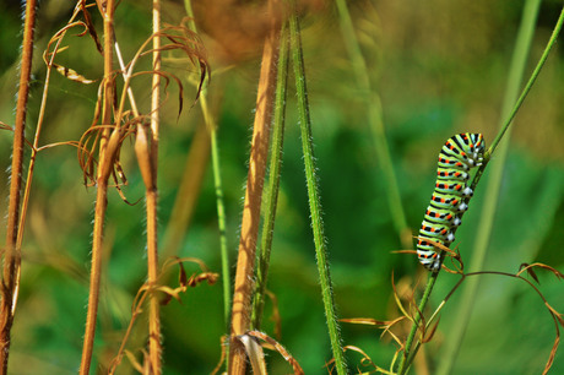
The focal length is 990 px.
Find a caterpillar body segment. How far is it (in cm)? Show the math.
Location: (449, 195)
Endpoints: (426, 267), (468, 132)
Size in the image = √((468 − 426)² + (267 − 132)²) = 141 px
Real size ≈ 3.8 cm
Distance = focal length × real size ÷ size in the image = 990 × 3.8 ÷ 141 = 26.7 cm
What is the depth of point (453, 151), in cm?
27.7
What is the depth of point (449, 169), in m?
0.275
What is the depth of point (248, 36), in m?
0.271
